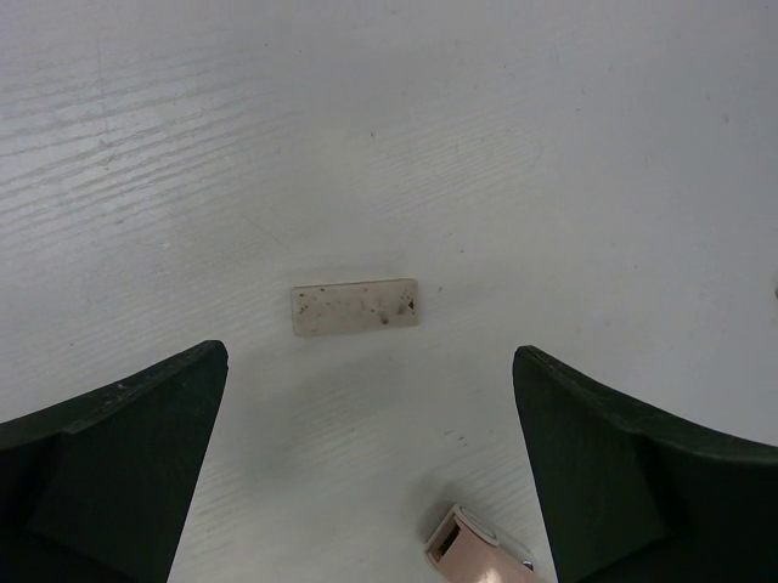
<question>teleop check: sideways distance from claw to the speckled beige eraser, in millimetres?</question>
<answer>11 mm to the left.</answer>
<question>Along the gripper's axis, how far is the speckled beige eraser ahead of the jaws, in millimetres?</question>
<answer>41 mm.</answer>
